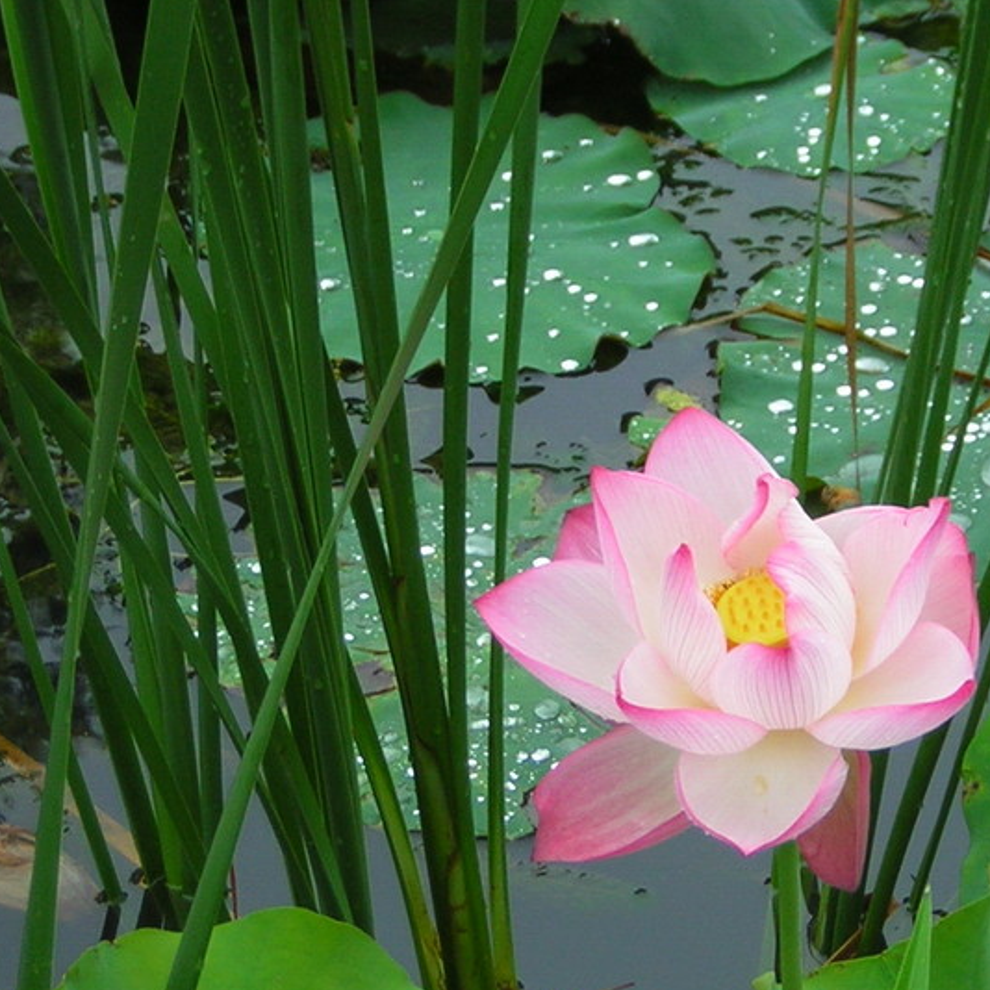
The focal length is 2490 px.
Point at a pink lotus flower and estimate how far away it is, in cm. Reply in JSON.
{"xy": [735, 651], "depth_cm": 95.8}
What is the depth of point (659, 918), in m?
1.55
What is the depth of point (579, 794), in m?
1.02
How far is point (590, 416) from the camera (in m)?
2.02
